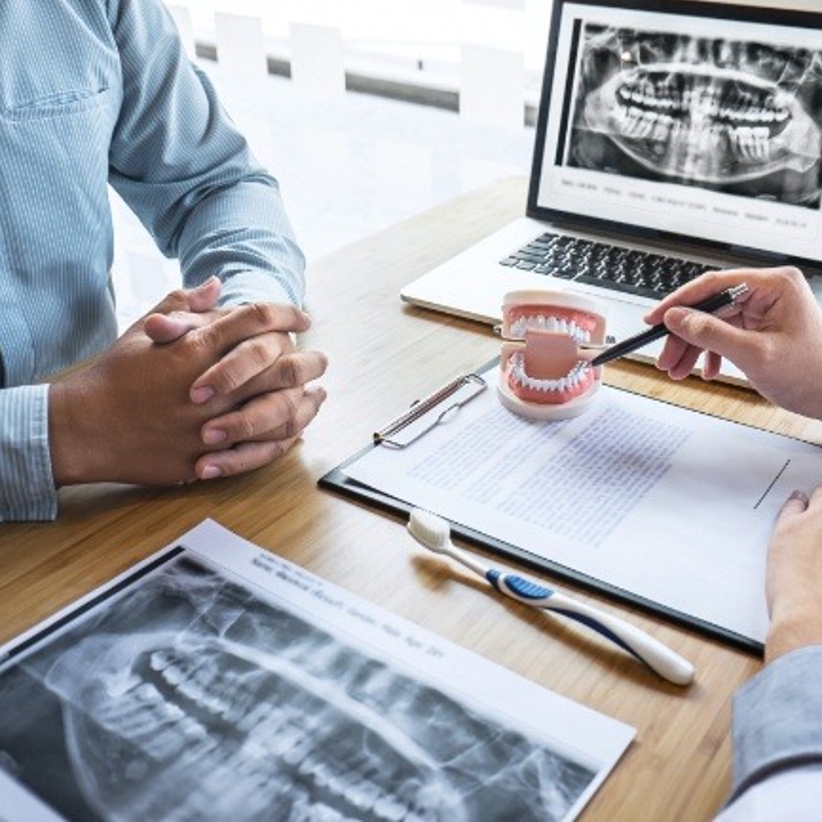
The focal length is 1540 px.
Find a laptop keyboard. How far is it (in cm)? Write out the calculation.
Location: (606, 264)
Endpoints: (502, 259), (718, 268)
Size in the image = √((718 - 502)² + (268 - 259)²) = 216 px
Real size ≈ 17.0 cm
Distance = focal length × real size / size in the image = 1540 × 17.0 / 216 = 121.2 cm
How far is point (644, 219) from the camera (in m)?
1.25
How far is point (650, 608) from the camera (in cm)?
85.9
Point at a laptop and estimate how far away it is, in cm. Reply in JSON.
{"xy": [690, 156], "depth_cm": 122.8}
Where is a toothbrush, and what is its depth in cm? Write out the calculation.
Location: (555, 600)
Endpoints: (411, 524), (691, 676)
Size in the image = √((691 - 411)² + (676 - 524)²) = 319 px
Real size ≈ 17.6 cm
Distance = focal length × real size / size in the image = 1540 × 17.6 / 319 = 85.0 cm
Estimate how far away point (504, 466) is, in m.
0.96
